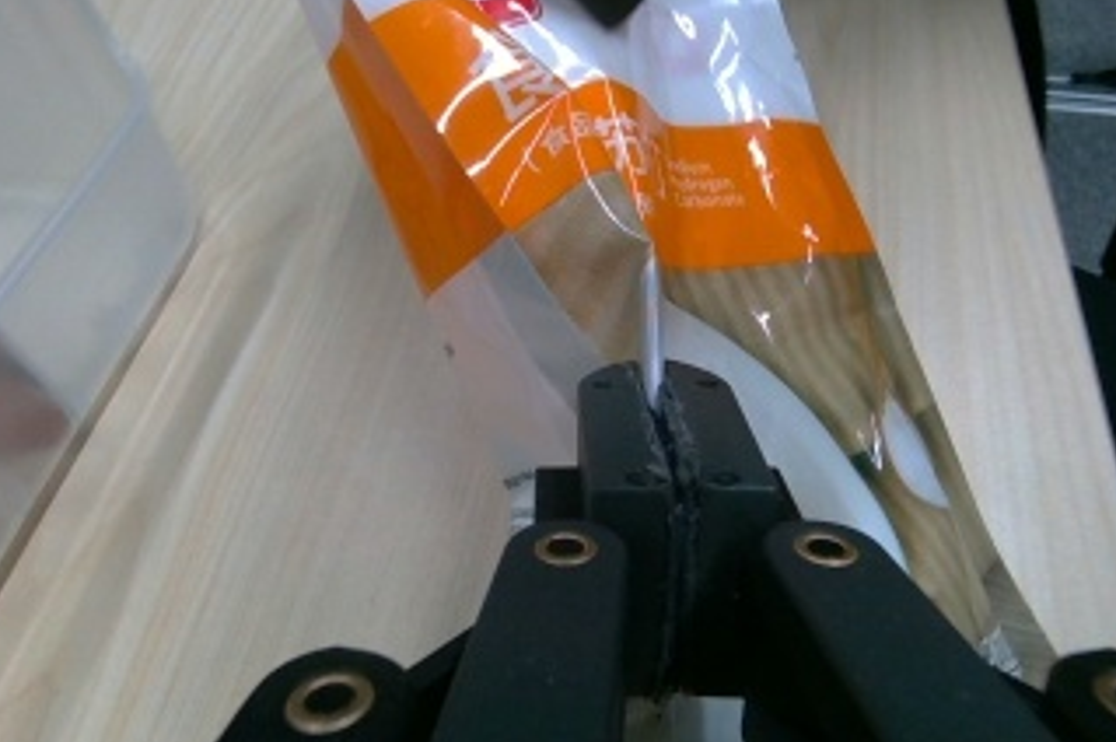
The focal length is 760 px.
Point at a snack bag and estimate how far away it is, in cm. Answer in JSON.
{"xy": [603, 162], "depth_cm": 12.5}
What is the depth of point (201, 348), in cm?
21.2
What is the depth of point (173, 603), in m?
0.172
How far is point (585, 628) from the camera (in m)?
0.061
